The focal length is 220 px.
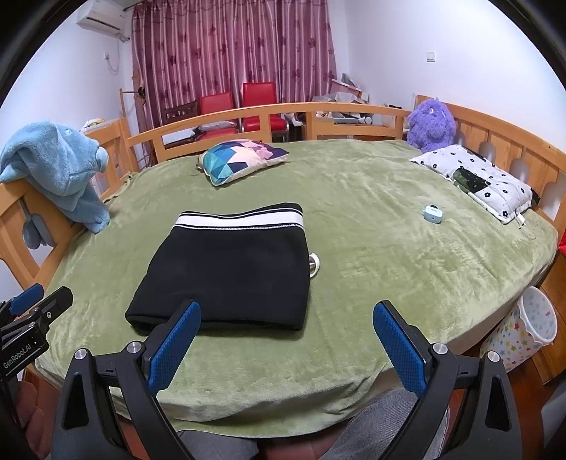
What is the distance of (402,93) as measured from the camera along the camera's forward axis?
136.3cm

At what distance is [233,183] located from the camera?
79.1cm

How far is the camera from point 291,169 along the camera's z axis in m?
0.872

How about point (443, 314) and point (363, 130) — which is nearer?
point (443, 314)

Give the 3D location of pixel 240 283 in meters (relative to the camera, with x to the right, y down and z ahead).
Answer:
(-0.077, 0.068, 0.348)

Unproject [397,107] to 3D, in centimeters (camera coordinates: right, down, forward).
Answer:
(95.3, -116.3, 145.7)

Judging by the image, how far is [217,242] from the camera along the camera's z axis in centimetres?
41.9

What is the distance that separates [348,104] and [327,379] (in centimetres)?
136.1

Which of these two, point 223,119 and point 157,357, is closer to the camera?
point 157,357

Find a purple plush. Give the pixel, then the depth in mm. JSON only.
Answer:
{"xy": [430, 124], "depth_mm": 978}

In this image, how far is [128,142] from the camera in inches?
38.30

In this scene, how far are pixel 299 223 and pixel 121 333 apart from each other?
1.367 ft

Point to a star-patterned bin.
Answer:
[524, 333]

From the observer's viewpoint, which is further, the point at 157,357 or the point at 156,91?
the point at 156,91

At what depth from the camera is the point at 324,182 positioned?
75.7 cm

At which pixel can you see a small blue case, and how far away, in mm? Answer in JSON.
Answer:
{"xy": [432, 213], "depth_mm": 534}

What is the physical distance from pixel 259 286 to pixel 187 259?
0.541 ft

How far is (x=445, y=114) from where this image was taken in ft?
2.935

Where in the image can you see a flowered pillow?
(478, 180)

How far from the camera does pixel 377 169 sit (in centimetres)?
86.2

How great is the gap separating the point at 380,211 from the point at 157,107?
2.644 meters
